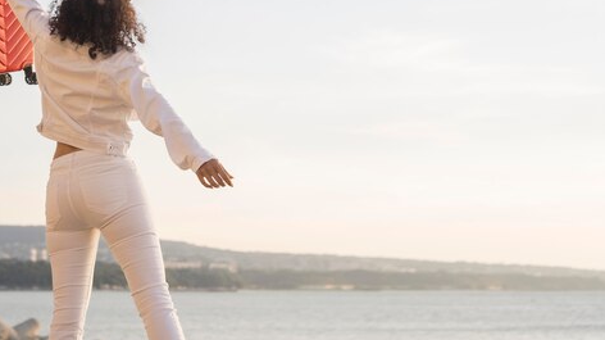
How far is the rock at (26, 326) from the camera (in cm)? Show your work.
Endpoints: (13, 327), (39, 327)
Real size ≈ 33.5 cm
Size in the image = 39 - 13 = 26 px
Focal length ≈ 1510 px
Depth = focal length · real size / size in the image = 1510 · 33.5 / 26 = 1945.6 cm
